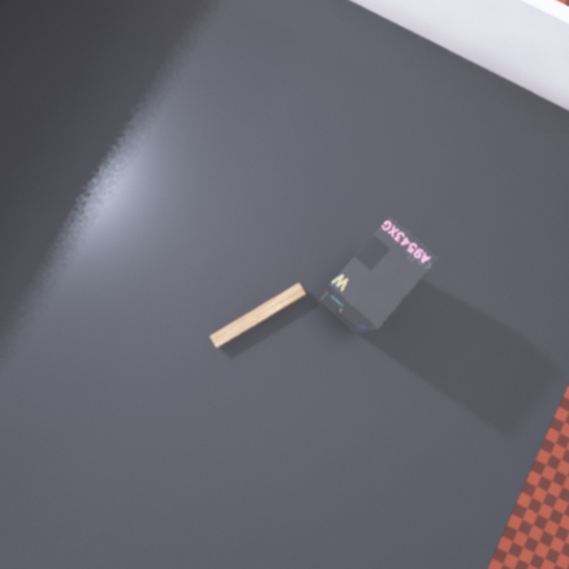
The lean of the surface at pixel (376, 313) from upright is 90 degrees.
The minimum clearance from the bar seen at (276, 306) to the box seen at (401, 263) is 0.9in.
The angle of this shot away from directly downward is 8 degrees.
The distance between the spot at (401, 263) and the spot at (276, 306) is 8.2in.
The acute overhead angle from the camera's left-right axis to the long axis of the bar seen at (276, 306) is 31 degrees.
